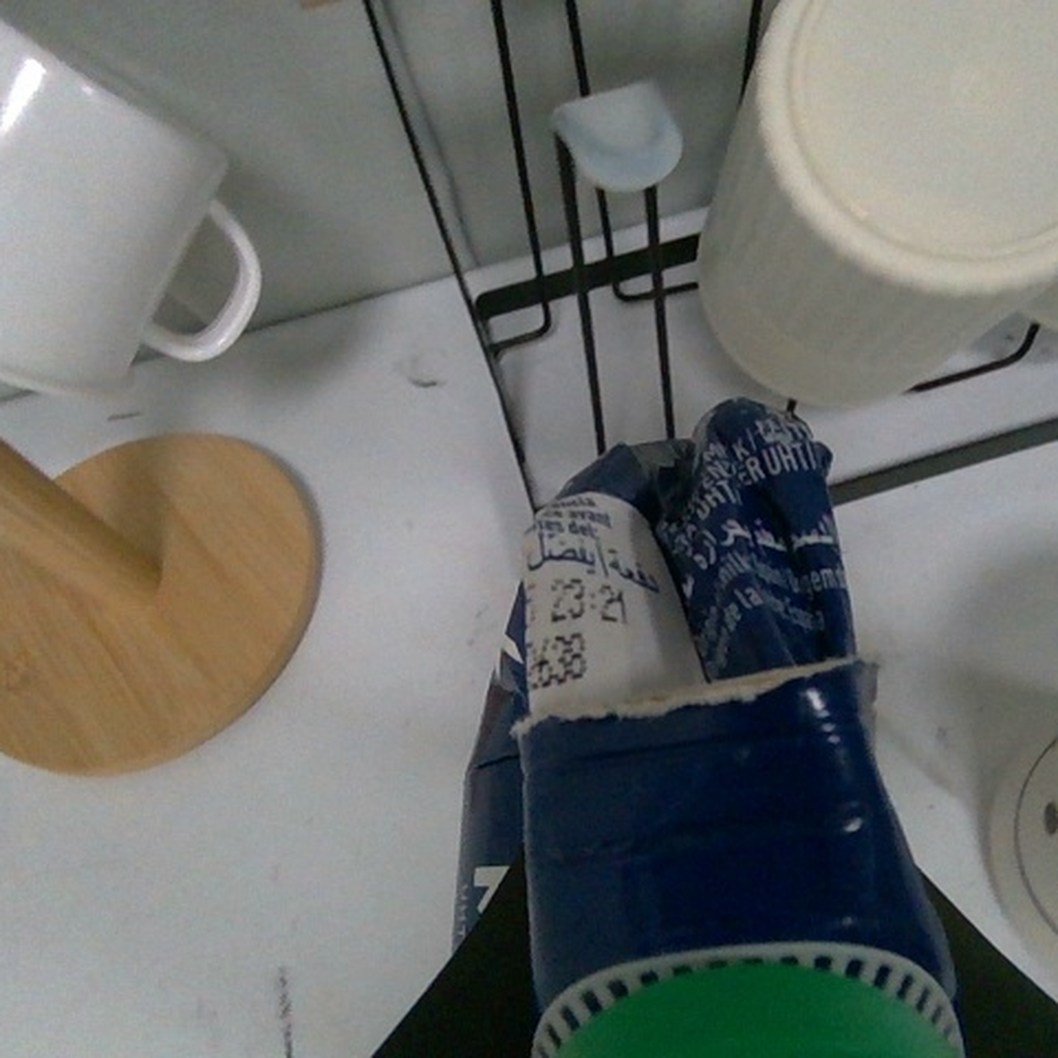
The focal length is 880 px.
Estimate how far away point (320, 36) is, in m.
0.24
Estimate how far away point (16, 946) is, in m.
0.26
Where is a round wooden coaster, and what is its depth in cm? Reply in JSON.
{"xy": [82, 684], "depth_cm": 28.2}
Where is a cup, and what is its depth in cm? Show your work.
Pixel: (49, 203)
Edge pixels: (74, 71), (74, 391)
Size in pixels = 391 - 71 = 320 px
Real size ~ 6.9 cm
Distance from the camera = focal length * real size / size in pixels = 880 * 6.9 / 320 = 19.0 cm
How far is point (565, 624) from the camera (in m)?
0.06
